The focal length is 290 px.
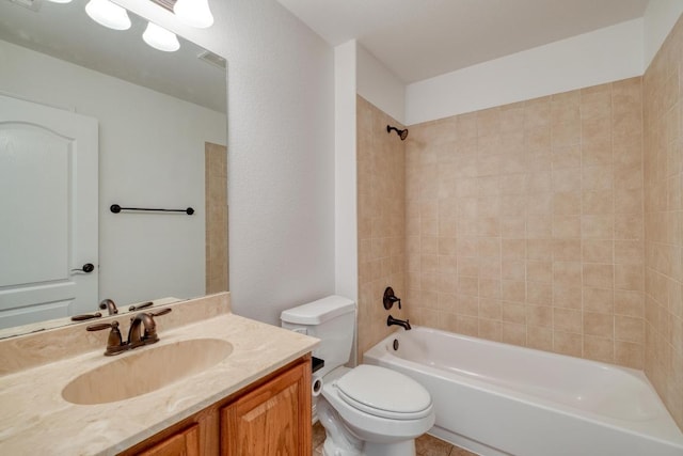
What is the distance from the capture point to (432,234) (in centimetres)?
246

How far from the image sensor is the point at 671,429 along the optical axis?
1264 millimetres

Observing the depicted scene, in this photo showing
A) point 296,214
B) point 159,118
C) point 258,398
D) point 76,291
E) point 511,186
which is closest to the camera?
point 258,398

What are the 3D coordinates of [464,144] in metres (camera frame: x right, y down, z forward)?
(0.97, -0.65, 2.32)

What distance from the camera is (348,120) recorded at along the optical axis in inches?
76.8

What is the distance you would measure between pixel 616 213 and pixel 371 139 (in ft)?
5.25

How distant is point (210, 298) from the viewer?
1270 millimetres

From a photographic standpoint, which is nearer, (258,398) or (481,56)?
(258,398)

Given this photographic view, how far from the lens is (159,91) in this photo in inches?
46.1

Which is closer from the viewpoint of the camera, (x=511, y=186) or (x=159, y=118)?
(x=159, y=118)

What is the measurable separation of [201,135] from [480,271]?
2072 millimetres

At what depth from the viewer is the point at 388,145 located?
2326mm

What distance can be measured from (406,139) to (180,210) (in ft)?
6.48

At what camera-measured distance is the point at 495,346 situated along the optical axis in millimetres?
2141

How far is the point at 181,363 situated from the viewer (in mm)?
1038

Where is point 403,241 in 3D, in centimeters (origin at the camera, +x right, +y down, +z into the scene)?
(54, 12, 256)

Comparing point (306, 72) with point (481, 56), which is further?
point (481, 56)

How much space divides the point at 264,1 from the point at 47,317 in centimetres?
164

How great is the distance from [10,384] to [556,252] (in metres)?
2.62

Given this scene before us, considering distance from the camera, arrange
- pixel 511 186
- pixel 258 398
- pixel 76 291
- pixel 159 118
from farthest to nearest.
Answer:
pixel 511 186
pixel 159 118
pixel 76 291
pixel 258 398

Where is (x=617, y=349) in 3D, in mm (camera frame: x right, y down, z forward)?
(1697, 748, 1814)

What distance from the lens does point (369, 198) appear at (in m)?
2.07

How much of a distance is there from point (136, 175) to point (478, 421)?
2015mm
